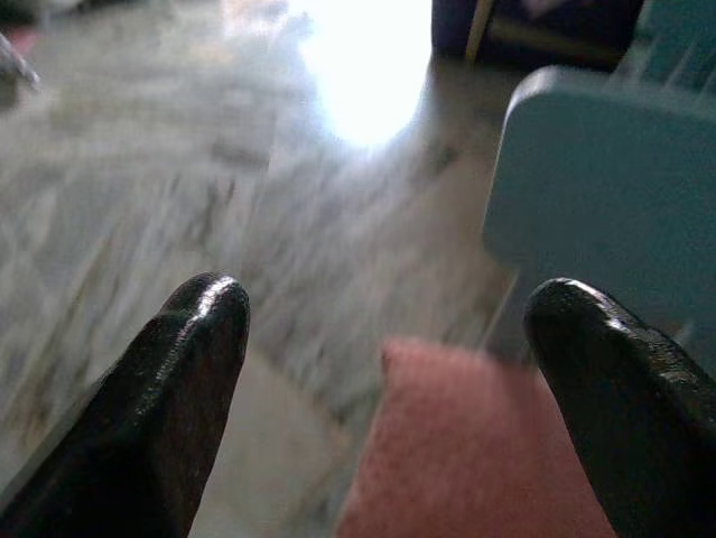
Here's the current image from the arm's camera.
viewer distance to the pillow seen at (483, 448)	45.1 cm
measured distance the pillow seen at (483, 448) to point (275, 308)	62.7 cm
camera depth of point (301, 373)	90.3 cm
distance from camera to point (643, 66)	99.8 cm
camera-to-point (275, 308) distance	99.3 cm
camera depth of point (66, 358)	88.8 cm
viewer distance to point (210, 307)	8.4 cm
camera range to point (188, 216)	115.1 cm
